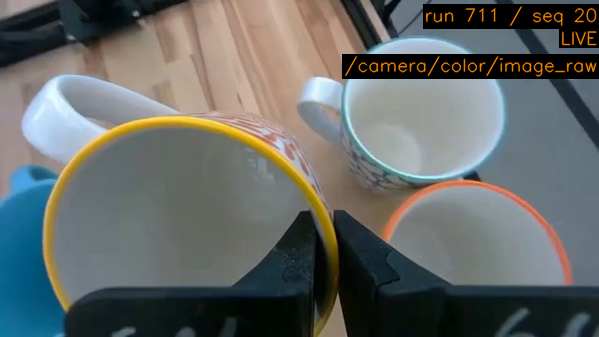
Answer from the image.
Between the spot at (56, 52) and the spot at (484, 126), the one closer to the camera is the spot at (484, 126).
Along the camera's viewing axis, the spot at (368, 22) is 486mm out.
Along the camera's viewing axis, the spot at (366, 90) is 197mm out.
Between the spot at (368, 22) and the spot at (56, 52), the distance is 528mm.
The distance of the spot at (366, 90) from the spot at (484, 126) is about 72mm.
